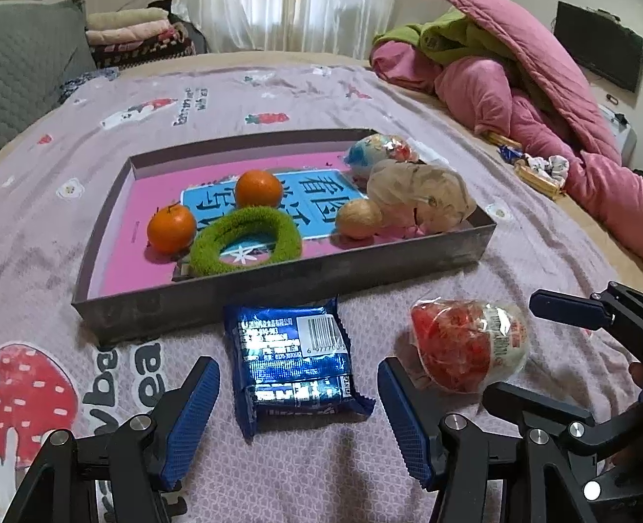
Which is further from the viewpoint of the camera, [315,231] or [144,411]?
[315,231]

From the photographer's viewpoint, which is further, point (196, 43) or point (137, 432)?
point (196, 43)

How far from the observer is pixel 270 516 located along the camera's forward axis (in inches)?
3.82

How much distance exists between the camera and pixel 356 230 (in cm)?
21.6

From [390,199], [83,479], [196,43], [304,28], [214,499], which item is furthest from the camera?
[304,28]

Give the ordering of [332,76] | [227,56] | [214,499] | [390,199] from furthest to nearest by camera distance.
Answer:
1. [227,56]
2. [332,76]
3. [390,199]
4. [214,499]

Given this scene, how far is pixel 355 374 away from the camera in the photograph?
0.515 ft

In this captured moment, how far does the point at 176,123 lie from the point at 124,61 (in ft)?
5.077

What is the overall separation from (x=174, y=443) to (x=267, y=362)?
70 mm

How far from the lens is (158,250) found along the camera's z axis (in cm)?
19.3

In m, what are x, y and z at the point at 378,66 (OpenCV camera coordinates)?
(0.208, -0.681, 0.882)

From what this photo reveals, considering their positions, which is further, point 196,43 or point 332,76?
point 196,43

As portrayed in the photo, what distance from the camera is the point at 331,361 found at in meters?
0.140

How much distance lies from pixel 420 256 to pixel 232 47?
2.742 m

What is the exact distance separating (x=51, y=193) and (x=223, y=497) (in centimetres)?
36.6

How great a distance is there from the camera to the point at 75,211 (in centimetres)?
23.2

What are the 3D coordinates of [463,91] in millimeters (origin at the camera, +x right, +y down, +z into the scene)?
(356, -425, 604)

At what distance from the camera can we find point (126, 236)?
214mm

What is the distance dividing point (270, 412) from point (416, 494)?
8.4 cm

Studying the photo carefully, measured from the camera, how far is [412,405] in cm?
8.4

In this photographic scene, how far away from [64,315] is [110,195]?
0.118 m

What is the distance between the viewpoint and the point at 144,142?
35.8 centimetres

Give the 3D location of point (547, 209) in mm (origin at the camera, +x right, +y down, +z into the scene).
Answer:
(317, -79, 332)
